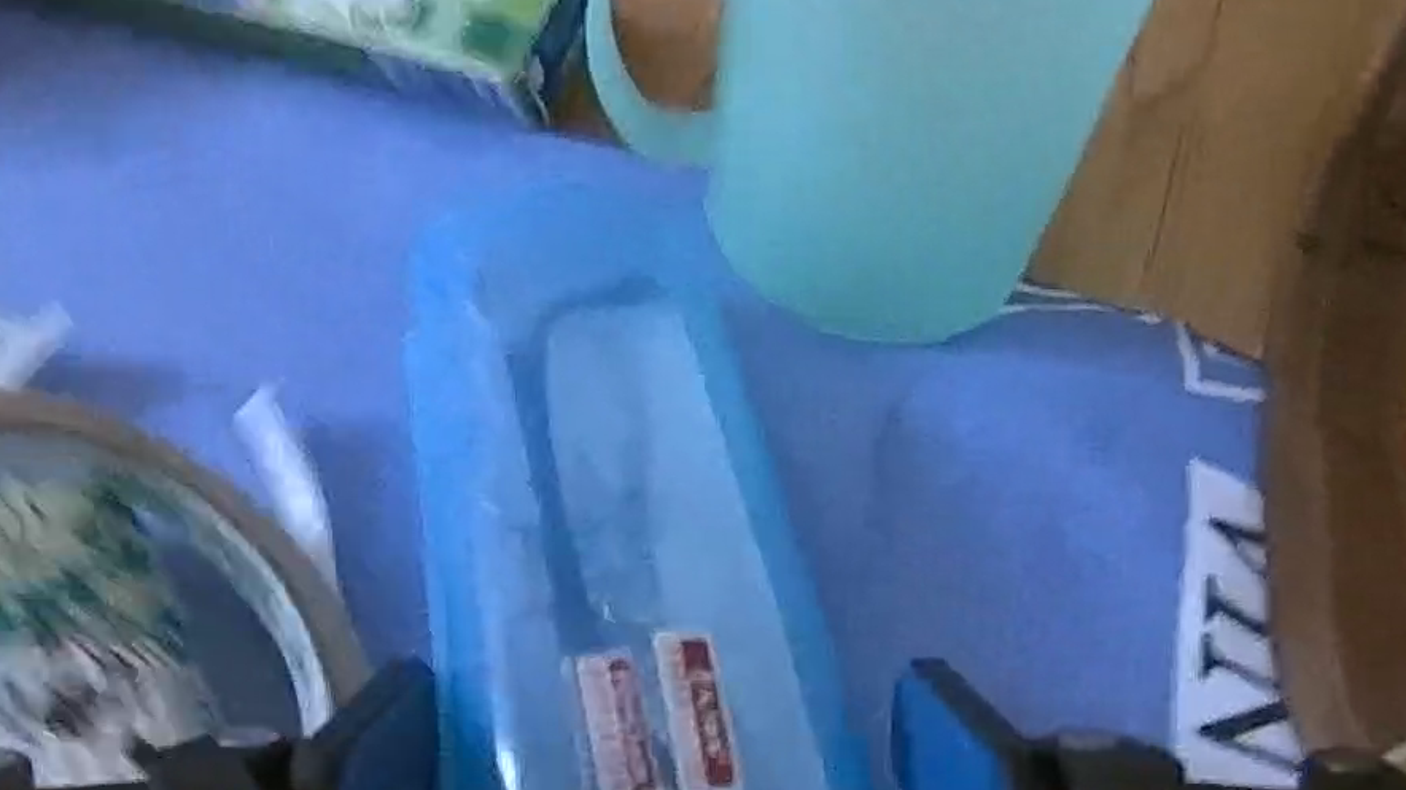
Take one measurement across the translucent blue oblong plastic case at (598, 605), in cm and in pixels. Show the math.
Actual span ≈ 6.4 cm
Edges: (434, 648), (801, 554)
Span in the image = √((801 - 434)² + (648 - 554)²) = 379 px
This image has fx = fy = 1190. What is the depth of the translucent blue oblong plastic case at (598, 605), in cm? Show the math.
Distance = focal length × actual span / span in the image = 1190 × 6.4 / 379 = 20.1 cm
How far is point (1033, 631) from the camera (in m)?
0.197
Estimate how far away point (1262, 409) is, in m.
0.245
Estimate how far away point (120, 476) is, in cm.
17.0
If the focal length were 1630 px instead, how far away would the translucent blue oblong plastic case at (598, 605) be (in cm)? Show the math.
Distance = focal length × actual span / span in the image = 1630 × 6.4 / 379 = 27.5 cm
